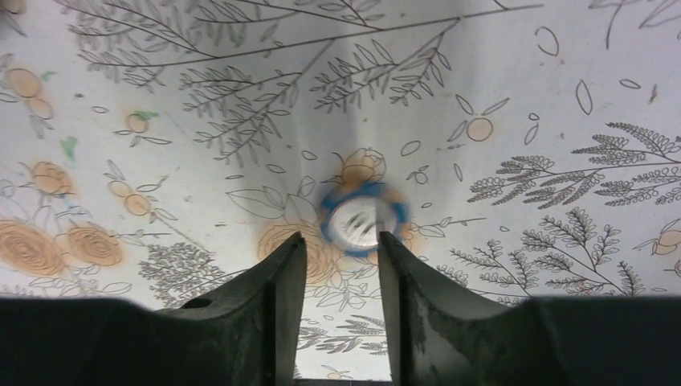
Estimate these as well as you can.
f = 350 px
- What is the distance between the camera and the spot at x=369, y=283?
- 6.8 in
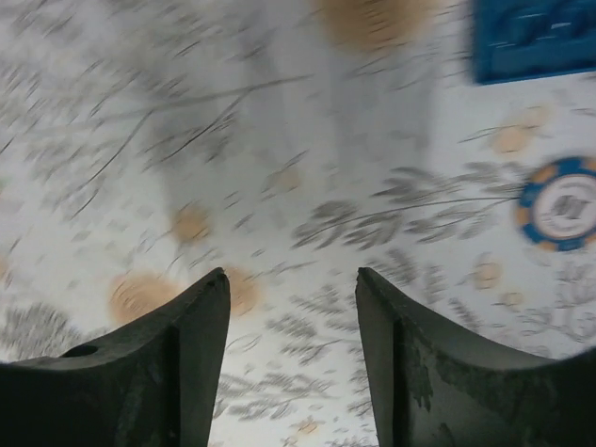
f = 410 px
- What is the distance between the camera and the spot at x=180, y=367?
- 3.4 in
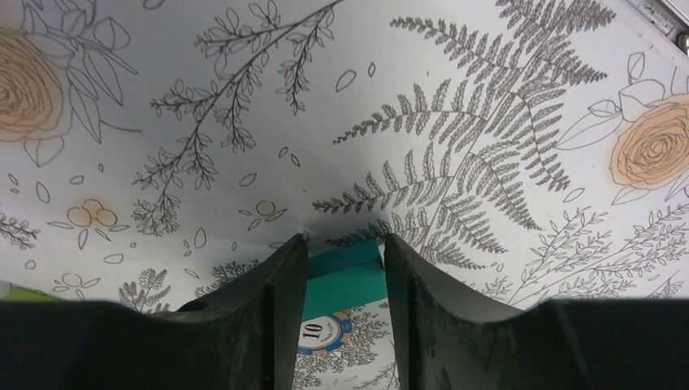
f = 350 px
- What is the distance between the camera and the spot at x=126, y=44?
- 4.1 in
